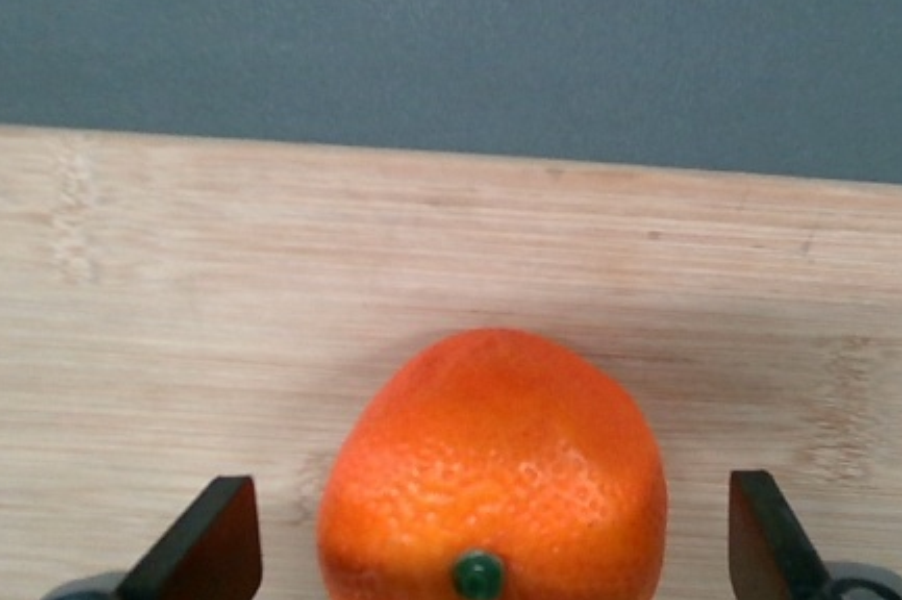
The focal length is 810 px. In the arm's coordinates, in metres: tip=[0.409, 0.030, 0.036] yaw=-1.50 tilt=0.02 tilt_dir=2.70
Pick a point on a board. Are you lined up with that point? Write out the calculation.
Board: pixel (121, 317)
Where the gripper would land: (497, 526)
Offset right in the picture ≈ -0.091 m
Offset up in the picture ≈ 0.038 m
Picture right, in the arm's axes = (cos(yaw), sin(yaw)) = (cos(-1.50), sin(-1.50)) = (0.071, -0.997)
Picture up, in the arm's axes = (-sin(yaw), cos(yaw)) = (0.997, 0.071)
Move = offset right * picture right + offset up * picture up = -0.091 * (0.071, -0.997) + 0.038 * (0.997, 0.071) = (0.031, 0.093) m
Goal = tip + move = (0.409, 0.030) + (0.031, 0.093) = (0.440, 0.123) m
Distance to move = sqrt(0.031^2 + 0.093^2) = 0.098 m
Lined up (within 0.02 m)? 0.098 >= 0.02, so no
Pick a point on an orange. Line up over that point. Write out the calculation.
Orange: pixel (492, 523)
Where the gripper would land: (497, 526)
Offset right in the picture ≈ 0.002 m
Offset up in the picture ≈ 0.015 m
Picture right, in the arm's axes = (cos(yaw), sin(yaw)) = (cos(-1.50), sin(-1.50)) = (0.071, -0.997)
Picture up, in the arm's axes = (-sin(yaw), cos(yaw)) = (0.997, 0.071)
Move = offset right * picture right + offset up * picture up = 0.002 * (0.071, -0.997) + 0.015 * (0.997, 0.071) = (0.015, -0.001) m
Goal = tip + move = (0.409, 0.030) + (0.015, -0.001) = (0.424, 0.029) m
Distance to move = sqrt(0.015^2 + (-0.001)^2) = 0.015 m
Lined up before the move (within 0.02 m)? 0.015 < 0.02, so yes
